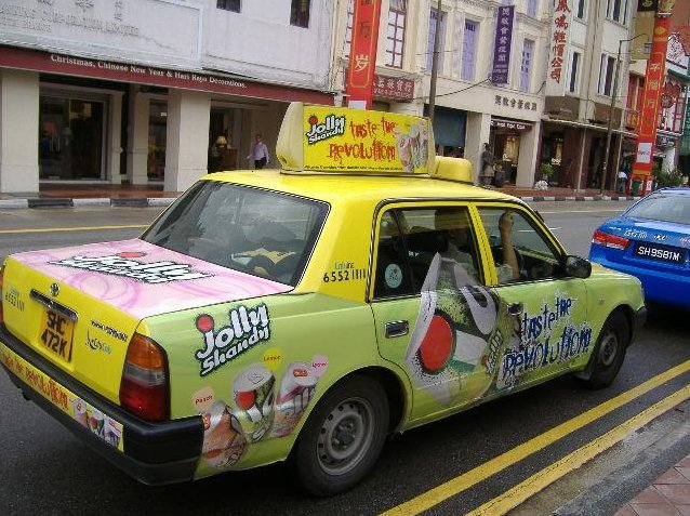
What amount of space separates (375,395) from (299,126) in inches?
64.8

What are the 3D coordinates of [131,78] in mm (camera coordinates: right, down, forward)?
(-5231, -4396, 17578)

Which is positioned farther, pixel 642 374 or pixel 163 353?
pixel 642 374

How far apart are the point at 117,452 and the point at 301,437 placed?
2.71 ft

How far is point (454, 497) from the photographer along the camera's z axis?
371cm

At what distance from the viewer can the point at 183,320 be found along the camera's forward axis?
2.83 metres

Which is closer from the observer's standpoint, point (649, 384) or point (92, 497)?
point (92, 497)

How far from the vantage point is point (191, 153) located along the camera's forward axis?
65.1 ft

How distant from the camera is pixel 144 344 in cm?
276

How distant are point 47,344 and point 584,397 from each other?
3.81m

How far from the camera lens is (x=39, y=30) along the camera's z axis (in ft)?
53.1

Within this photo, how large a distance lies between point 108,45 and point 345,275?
16.0m

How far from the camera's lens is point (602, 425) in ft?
15.8

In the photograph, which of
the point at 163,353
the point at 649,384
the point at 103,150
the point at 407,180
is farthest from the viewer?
the point at 103,150

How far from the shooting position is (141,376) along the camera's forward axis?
9.14 ft

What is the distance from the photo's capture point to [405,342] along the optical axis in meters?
3.58

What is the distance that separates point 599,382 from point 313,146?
2.92m

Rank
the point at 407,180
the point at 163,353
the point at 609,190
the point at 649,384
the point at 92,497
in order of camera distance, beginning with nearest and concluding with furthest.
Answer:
the point at 163,353
the point at 92,497
the point at 407,180
the point at 649,384
the point at 609,190

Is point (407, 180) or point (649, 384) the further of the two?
point (649, 384)

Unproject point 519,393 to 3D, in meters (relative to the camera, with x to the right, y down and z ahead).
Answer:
(1.29, 1.00, 5.30)

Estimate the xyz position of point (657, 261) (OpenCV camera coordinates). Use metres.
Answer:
(3.14, 0.03, 7.23)

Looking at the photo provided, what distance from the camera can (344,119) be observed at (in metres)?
4.34

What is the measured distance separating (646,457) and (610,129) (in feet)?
112
